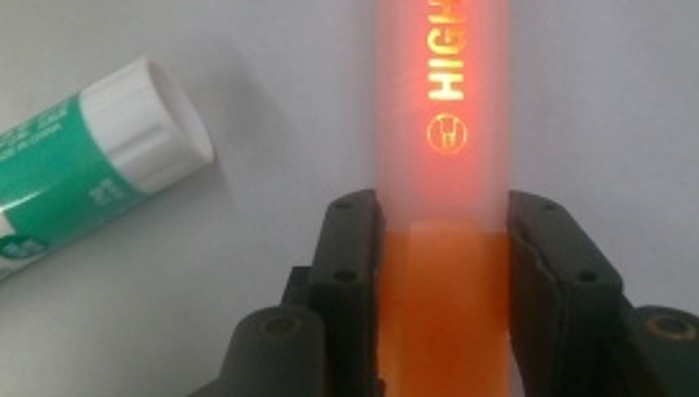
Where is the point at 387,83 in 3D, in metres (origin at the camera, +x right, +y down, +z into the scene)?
(0.006, -0.017, 0.084)

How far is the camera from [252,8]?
133 millimetres

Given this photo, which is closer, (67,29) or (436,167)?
(436,167)

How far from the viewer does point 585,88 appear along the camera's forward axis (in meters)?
0.121

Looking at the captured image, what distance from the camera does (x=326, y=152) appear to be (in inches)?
5.02

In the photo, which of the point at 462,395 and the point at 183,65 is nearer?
the point at 462,395

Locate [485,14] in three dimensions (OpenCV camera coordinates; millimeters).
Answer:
(20, -28, 82)

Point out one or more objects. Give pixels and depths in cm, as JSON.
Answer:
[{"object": "highlighter", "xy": [444, 85], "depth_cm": 8.1}]

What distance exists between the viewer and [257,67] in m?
0.131

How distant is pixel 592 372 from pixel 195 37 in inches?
4.38

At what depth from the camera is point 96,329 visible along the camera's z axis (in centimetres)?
13.1

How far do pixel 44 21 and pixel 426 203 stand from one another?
0.112 meters

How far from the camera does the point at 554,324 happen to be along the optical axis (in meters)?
0.068

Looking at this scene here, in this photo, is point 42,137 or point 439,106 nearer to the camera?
point 439,106

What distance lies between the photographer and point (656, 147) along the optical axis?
0.118 meters

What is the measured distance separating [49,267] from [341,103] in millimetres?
77

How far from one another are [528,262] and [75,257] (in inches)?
4.12

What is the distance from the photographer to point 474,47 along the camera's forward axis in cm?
8.1
